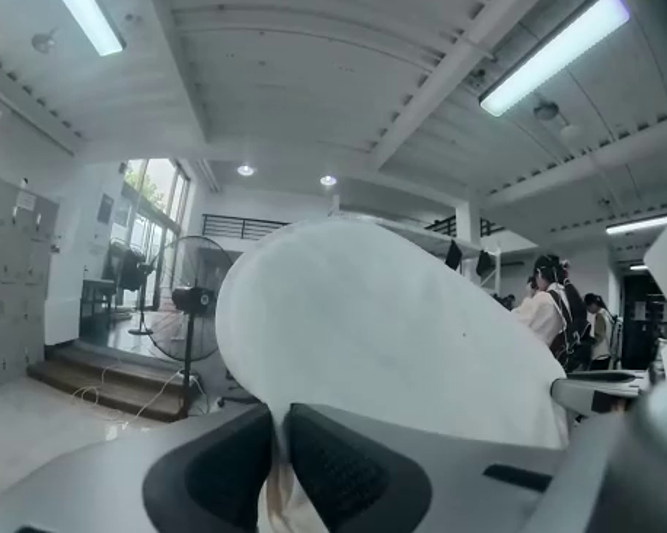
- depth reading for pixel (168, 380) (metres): 1.57
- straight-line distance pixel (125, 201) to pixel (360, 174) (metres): 4.38
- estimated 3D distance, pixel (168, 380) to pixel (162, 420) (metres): 0.46
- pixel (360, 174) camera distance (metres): 2.77
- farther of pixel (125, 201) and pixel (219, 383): pixel (125, 201)
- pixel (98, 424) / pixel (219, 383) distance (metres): 1.27
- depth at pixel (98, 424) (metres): 0.79
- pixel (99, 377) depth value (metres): 1.25
